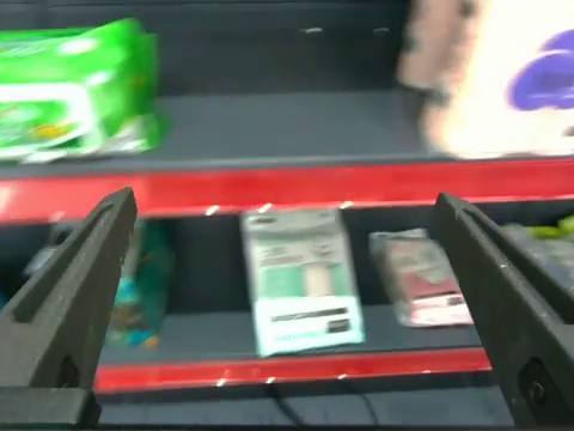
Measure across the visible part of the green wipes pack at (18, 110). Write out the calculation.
Actual span ≈ 10.8 cm
Endpoints: (14, 31), (22, 160)
Apparent span = √((22 - 14)² + (160 - 31)²) = 129 px
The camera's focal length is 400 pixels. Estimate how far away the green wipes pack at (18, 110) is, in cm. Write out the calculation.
Distance from the camera = focal length × actual span / apparent span = 400 × 10.8 / 129 = 33.5 cm
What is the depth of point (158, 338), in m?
0.65
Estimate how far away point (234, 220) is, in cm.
79.4
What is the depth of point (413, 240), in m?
0.77
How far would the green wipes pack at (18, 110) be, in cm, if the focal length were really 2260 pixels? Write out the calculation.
Distance from the camera = focal length × actual span / apparent span = 2260 × 10.8 / 129 = 189.2 cm
